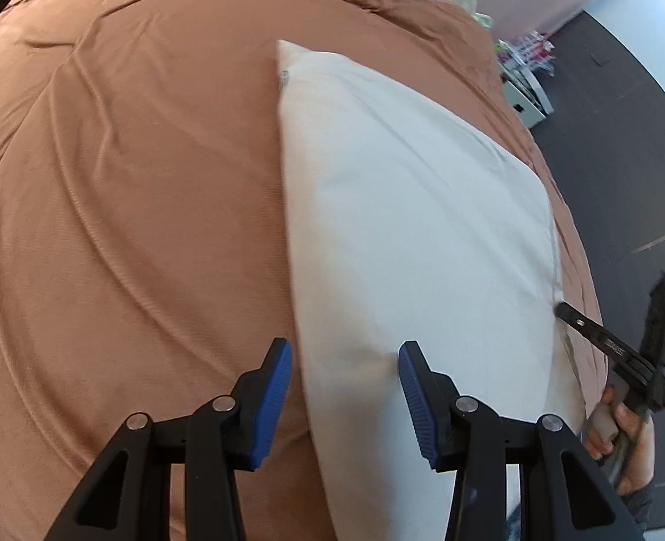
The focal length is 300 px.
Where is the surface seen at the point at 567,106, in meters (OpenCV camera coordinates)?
(1.272, -0.900, 1.062)

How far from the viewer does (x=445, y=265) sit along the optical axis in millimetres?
174

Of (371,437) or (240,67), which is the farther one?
(240,67)

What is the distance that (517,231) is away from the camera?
223 mm

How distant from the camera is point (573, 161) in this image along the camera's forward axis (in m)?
1.105

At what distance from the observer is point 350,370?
140 millimetres

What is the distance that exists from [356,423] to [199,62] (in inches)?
11.31

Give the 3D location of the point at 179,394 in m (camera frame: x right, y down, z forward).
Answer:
(-0.073, 0.058, 0.120)

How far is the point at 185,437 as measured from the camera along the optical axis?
6.5cm

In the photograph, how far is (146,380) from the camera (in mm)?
115

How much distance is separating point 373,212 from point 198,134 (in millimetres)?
126

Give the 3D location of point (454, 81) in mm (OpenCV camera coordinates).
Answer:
(220, -347, 436)

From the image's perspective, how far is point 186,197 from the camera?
0.154 meters

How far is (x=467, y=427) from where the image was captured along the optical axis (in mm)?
65

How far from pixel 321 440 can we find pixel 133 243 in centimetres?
14.1

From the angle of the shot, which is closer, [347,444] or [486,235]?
[347,444]

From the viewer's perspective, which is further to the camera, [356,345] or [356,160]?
[356,160]

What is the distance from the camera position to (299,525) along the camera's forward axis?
120 millimetres

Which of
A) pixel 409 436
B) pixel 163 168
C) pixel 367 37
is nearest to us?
pixel 409 436

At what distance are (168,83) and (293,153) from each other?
126 mm

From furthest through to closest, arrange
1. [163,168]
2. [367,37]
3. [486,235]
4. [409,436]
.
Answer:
[367,37] → [486,235] → [163,168] → [409,436]

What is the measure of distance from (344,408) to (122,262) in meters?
0.135

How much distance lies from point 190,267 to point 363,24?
0.470 m
